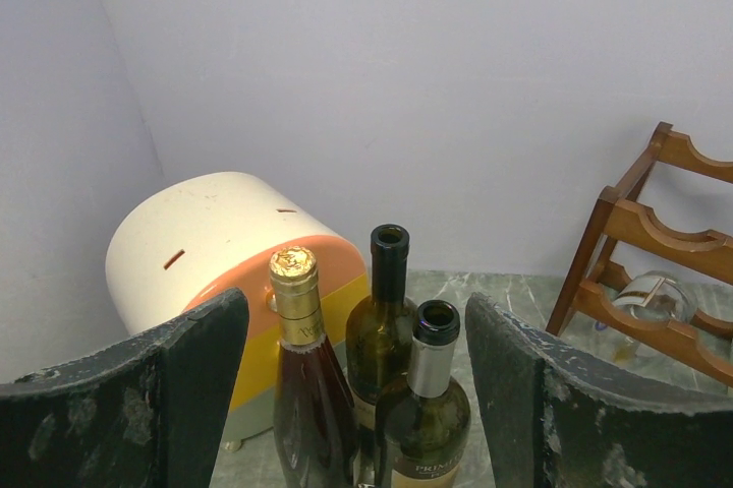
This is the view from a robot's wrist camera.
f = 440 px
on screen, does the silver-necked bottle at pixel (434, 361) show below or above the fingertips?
Below.

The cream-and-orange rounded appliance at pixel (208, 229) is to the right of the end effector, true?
No.

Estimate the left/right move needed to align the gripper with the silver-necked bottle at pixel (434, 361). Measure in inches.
Right: 1.7in.

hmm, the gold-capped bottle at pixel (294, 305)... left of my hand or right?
Left.

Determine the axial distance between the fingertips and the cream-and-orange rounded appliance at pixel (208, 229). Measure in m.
0.184m.

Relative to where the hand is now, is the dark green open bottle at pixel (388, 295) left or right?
Right.

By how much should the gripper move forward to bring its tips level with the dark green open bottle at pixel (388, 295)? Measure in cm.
11.2cm.

